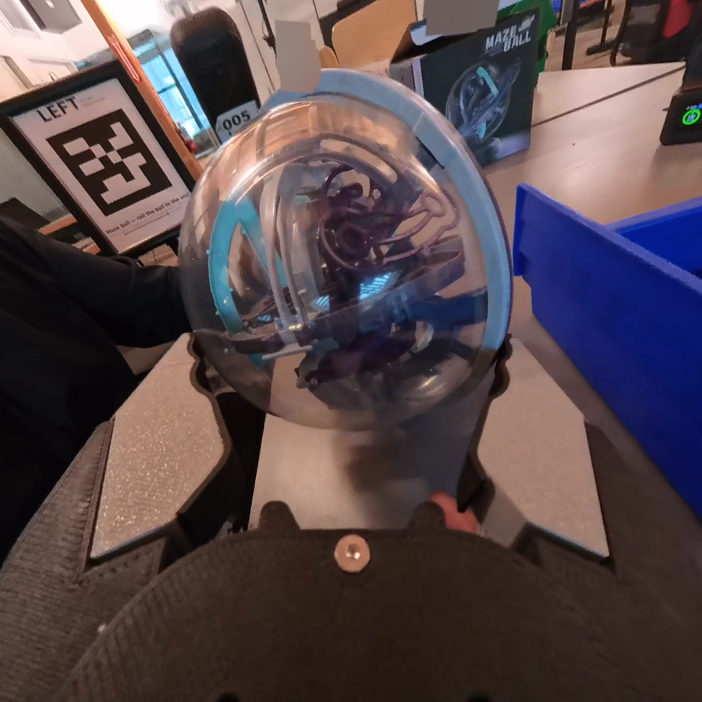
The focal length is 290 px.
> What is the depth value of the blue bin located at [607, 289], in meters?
0.130 m
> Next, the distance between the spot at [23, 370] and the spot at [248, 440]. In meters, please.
0.227 m
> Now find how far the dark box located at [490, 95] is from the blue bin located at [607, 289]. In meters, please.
0.474 m
